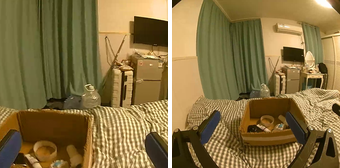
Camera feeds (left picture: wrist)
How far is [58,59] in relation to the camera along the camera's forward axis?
2.419 m

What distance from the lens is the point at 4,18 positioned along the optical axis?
1.246m

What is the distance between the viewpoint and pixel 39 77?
7.386ft

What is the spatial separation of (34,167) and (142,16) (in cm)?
243.4

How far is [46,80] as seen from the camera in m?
2.468

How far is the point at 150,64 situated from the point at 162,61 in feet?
0.662

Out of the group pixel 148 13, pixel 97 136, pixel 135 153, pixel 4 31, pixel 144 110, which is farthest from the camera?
pixel 148 13

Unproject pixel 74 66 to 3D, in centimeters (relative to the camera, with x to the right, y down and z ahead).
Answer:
(-14.4, -28.0, 231.2)

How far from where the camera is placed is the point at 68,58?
2358 mm

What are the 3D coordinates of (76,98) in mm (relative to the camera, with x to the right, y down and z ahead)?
(-104, 213, 2173)

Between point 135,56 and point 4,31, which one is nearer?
point 4,31

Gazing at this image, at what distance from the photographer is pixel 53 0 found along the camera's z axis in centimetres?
218.7

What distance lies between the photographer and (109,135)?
53.9 cm

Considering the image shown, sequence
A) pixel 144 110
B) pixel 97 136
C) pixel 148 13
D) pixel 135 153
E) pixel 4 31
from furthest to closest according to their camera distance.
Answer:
pixel 148 13 > pixel 4 31 > pixel 144 110 > pixel 97 136 > pixel 135 153

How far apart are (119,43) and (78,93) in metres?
1.020

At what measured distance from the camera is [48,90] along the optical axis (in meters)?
2.526

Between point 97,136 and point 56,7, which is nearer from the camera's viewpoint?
point 97,136

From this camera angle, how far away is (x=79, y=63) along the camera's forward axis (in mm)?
2330

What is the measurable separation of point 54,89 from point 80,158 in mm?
2209

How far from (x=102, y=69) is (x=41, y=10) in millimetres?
1406

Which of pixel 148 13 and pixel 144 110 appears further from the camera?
pixel 148 13

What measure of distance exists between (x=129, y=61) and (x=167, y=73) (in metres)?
0.649

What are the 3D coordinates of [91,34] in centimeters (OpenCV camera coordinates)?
(12.2, -76.8, 224.5)
